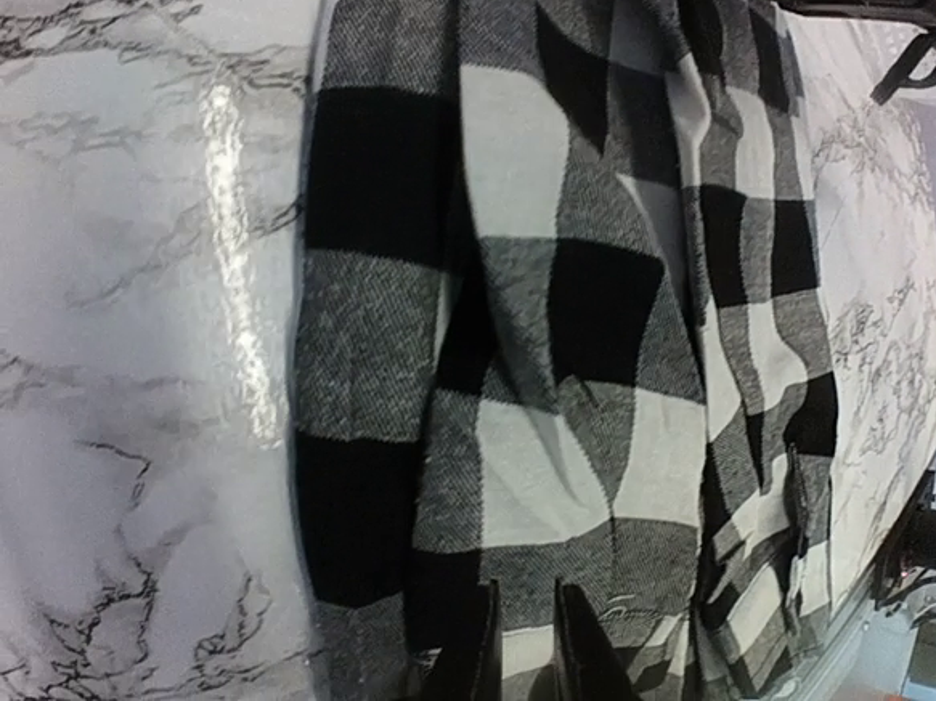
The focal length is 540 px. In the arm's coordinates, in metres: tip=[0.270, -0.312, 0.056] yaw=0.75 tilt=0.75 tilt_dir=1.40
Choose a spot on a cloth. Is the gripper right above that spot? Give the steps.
Cloth: pixel (565, 363)
Where the gripper would land: (452, 557)
Offset right in the picture ~ 0.029 m
Offset up in the picture ~ 0.044 m
Picture right, in the arm's axes = (cos(yaw), sin(yaw)) = (cos(0.75), sin(0.75)) = (0.732, 0.682)
Picture up, in the arm's axes = (-sin(yaw), cos(yaw)) = (-0.682, 0.732)
Move = offset right * picture right + offset up * picture up = 0.029 * (0.732, 0.682) + 0.044 * (-0.682, 0.732) = (-0.009, 0.052) m
New position = tip + move = (0.270, -0.312) + (-0.009, 0.052) = (0.261, -0.260) m
Length of the move = sqrt((-0.009)**2 + 0.052**2) = 0.053 m
Lined up (within 0.02 m)? 0.053 >= 0.02, so no
